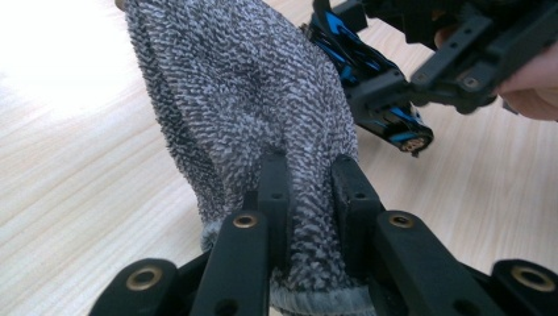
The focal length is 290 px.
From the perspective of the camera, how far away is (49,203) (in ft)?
0.63

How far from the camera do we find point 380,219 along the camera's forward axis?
2.84 inches

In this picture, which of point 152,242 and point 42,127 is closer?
point 152,242

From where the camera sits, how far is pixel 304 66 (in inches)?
4.24

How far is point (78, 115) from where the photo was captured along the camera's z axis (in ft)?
0.76

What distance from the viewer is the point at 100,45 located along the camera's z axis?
27.7 cm

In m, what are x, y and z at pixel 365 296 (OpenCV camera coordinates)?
(0.024, 0.039, 0.080)

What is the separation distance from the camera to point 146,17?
100 mm

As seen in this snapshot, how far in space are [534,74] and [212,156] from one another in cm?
17.2

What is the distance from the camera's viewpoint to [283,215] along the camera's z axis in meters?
0.08

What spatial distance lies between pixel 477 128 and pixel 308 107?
12.92 inches

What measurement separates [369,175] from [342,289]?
0.20 m

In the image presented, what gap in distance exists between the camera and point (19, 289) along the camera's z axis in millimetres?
165

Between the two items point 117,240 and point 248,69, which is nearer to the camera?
point 248,69

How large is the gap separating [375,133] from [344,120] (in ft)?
0.36

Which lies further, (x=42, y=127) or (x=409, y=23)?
(x=42, y=127)

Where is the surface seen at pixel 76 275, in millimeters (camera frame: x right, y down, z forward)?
(-124, 72, 174)

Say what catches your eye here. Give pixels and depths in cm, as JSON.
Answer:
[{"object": "car", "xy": [358, 58], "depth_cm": 17.1}, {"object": "grey knitted cloth", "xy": [244, 84], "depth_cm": 11.1}]
